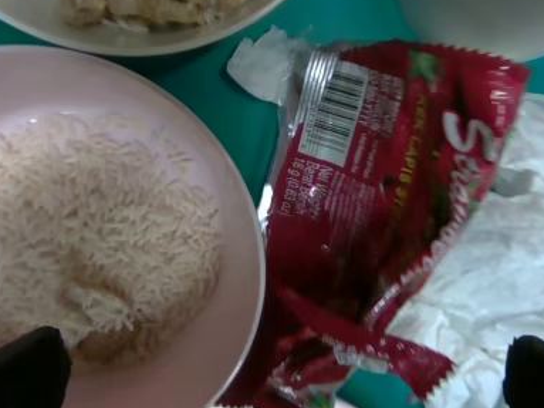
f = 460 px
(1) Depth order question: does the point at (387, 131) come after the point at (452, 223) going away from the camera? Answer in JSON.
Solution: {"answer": true}
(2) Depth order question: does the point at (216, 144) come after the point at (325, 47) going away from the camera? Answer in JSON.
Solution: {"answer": false}
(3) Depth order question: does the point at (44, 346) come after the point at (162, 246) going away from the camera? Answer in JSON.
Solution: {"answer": false}
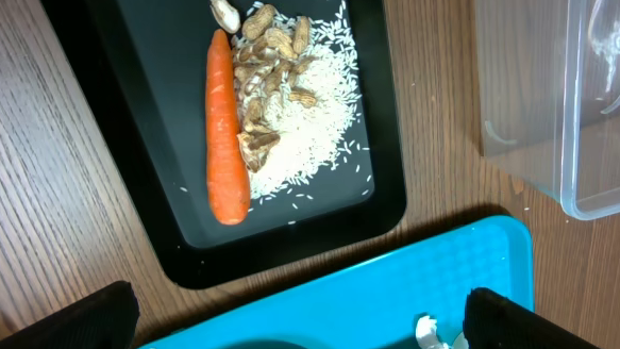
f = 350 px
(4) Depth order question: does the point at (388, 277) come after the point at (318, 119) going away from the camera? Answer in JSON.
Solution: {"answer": true}
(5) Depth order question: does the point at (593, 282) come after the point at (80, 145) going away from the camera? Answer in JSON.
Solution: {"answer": true}
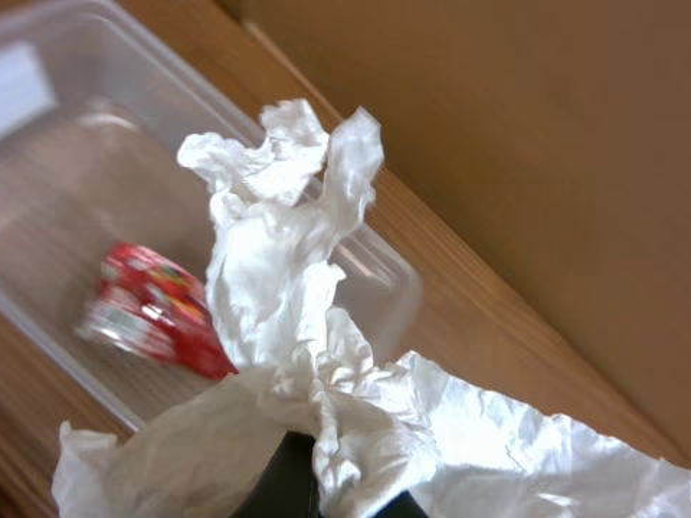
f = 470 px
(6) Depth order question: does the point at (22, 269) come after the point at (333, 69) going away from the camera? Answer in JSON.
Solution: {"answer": false}
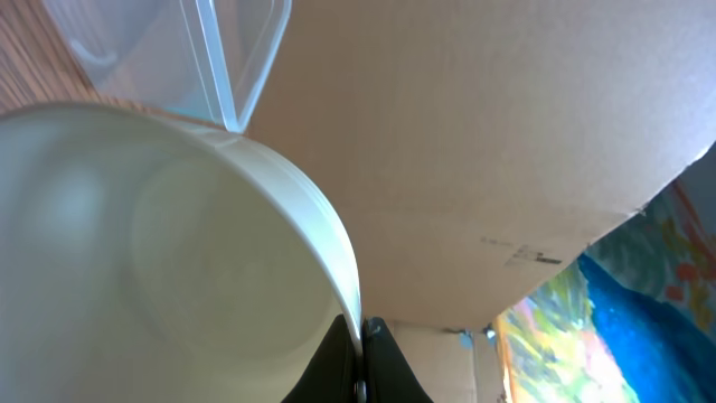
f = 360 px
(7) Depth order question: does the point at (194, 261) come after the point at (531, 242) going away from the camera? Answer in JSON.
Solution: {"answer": false}
